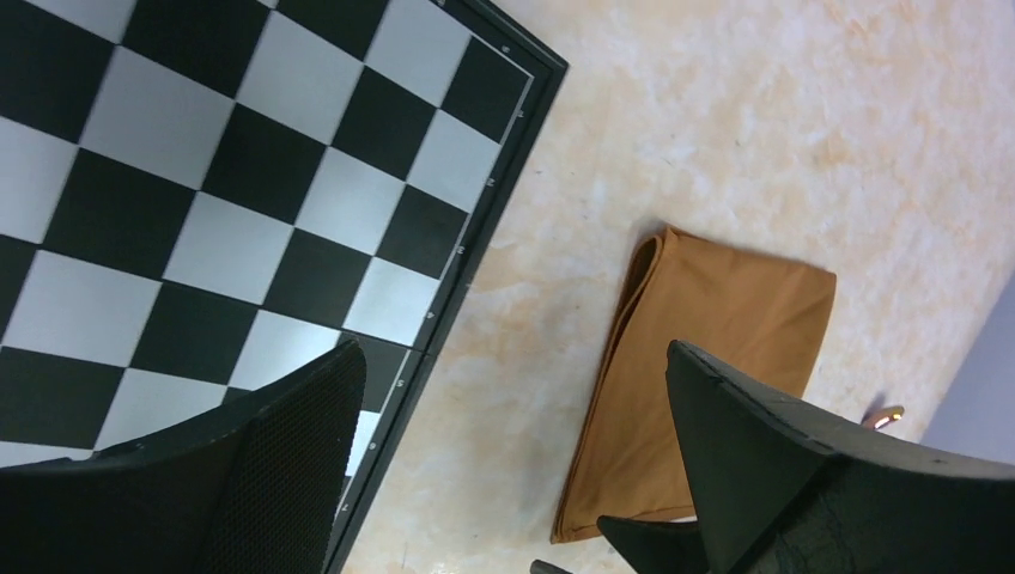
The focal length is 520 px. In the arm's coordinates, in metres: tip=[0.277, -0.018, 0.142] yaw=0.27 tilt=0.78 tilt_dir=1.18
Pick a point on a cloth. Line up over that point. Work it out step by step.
Cloth: pixel (717, 295)
Going straight down, the gripper lands at: (395, 273)
Gap right in the picture ≈ 0.252 m
Gap up in the picture ≈ -0.053 m
Picture right, in the arm's axes = (cos(yaw), sin(yaw)) = (cos(0.27), sin(0.27)) = (0.964, 0.267)
Picture up, in the arm's axes = (-sin(yaw), cos(yaw)) = (-0.267, 0.964)
Move = gap right * picture right + gap up * picture up = 0.252 * (0.964, 0.267) + (-0.053) * (-0.267, 0.964) = (0.257, 0.016) m
Goal = tip + move = (0.277, -0.018) + (0.257, 0.016) = (0.534, -0.002) m
Length of the move = sqrt(0.257^2 + 0.016^2) = 0.257 m
Lined up already (within 0.02 m)? 0.257 >= 0.02, so no
